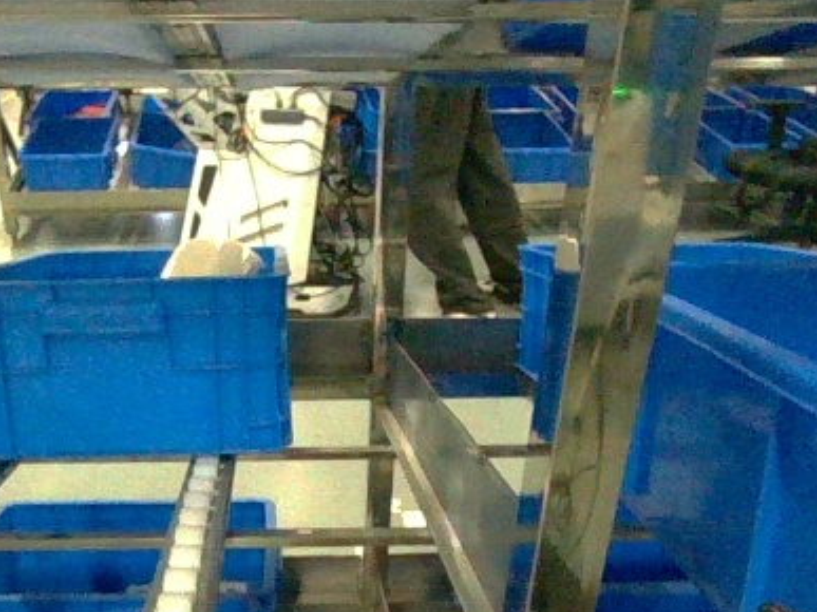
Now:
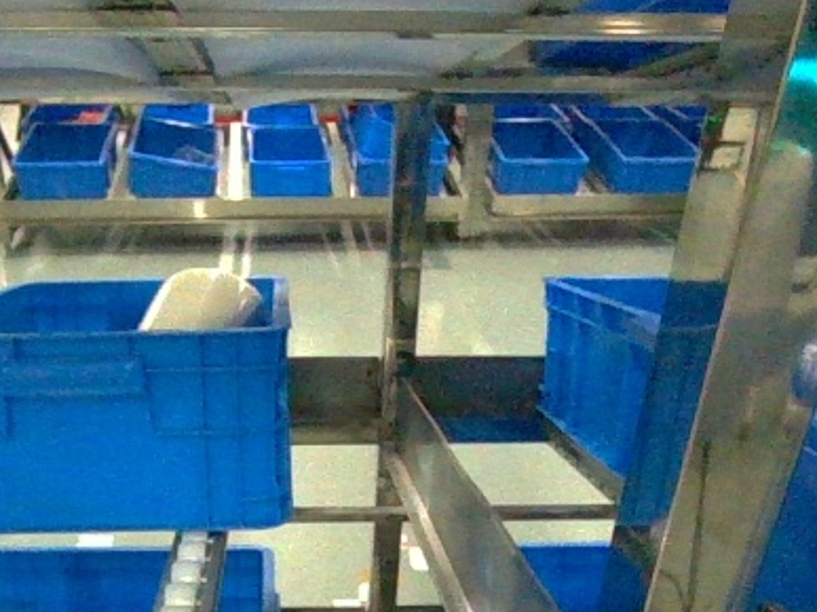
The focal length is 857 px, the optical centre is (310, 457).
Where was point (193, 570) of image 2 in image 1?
[207, 484]
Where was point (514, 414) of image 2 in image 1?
[494, 371]
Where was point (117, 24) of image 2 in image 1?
[146, 12]
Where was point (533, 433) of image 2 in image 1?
[511, 388]
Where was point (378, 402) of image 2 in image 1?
[370, 359]
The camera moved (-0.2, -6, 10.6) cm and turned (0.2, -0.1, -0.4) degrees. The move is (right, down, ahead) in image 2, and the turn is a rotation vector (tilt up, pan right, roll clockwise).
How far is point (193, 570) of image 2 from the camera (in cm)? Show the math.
In image 1: (207, 484)
Lens distortion: small
Without the rotation = (207, 484) rotated by (-0.2, 0.1, 0.4) degrees = (208, 486)
Disparity in y = 486 - 570 = -84 px
Pixels from centre = 486 - 457 = 29 px
Depth = (focal length * move down - pixels from centre * move ahead) / disparity = (857 * (-6) - 29 * 10.6) / (-84) = (-5142 - 307.4) / (-84) = -5449.4 / (-84) = 64.9 cm
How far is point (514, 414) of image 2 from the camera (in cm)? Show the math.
In image 1: (494, 371)
Lens distortion: small
Without the rotation = (494, 371) rotated by (-0.2, 0.1, 0.4) degrees = (496, 375)
Disparity in y = 375 - 414 = -39 px
Pixels from centre = 375 - 457 = -82 px
Depth = (focal length * move down - pixels from centre * move ahead) / disparity = (857 * (-6) - (-82) * 10.6) / (-39) = (-5142 - (-869.2)) / (-39) = -4272.8 / (-39) = 109.6 cm
